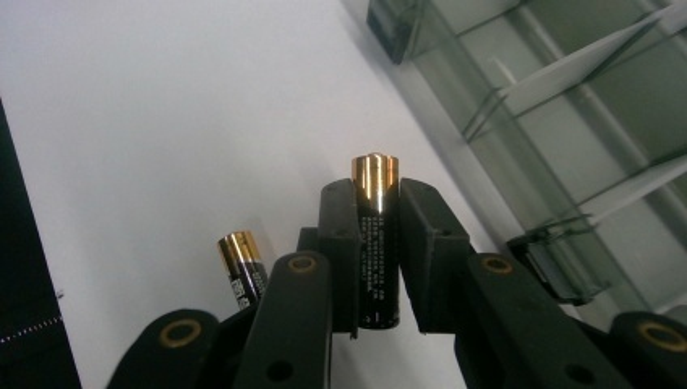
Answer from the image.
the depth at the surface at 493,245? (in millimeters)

146 millimeters

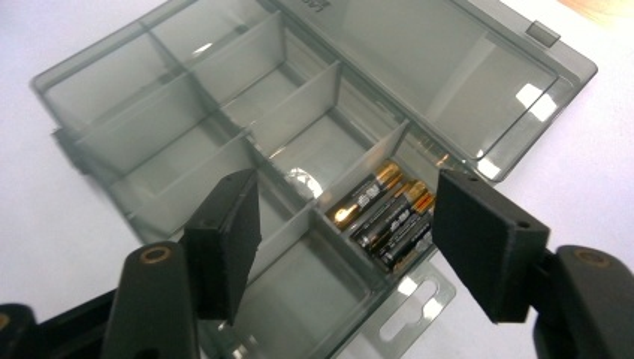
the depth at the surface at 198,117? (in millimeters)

197 millimeters

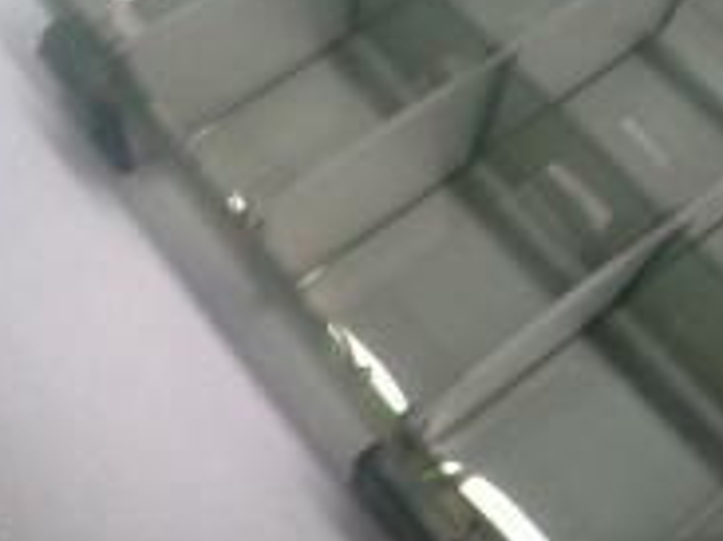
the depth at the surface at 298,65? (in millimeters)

223 millimeters

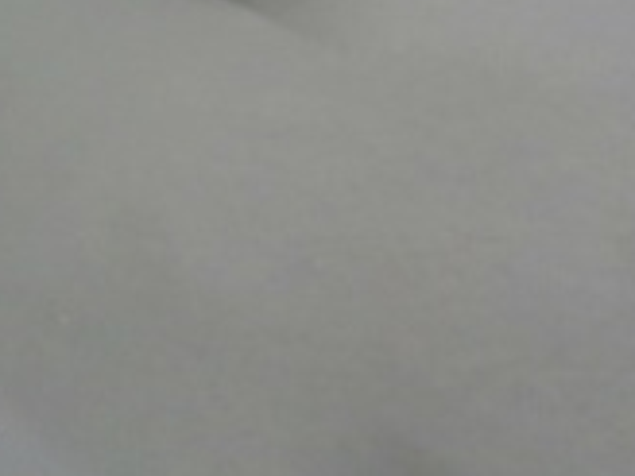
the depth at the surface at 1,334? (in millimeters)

168 millimeters

